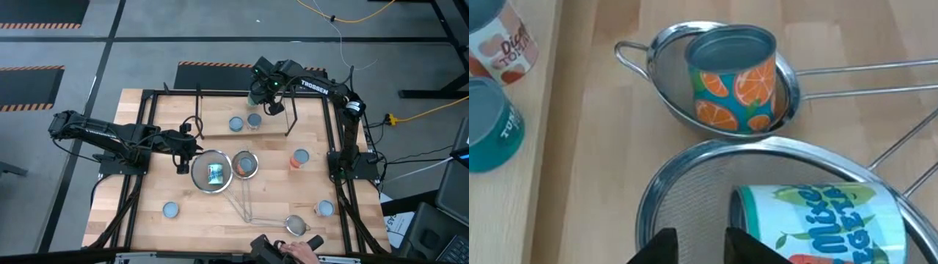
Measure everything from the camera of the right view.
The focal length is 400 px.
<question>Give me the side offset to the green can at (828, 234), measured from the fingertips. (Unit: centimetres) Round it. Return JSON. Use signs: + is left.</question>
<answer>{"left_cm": -8}</answer>
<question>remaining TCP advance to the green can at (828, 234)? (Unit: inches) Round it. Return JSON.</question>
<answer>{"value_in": 4}</answer>
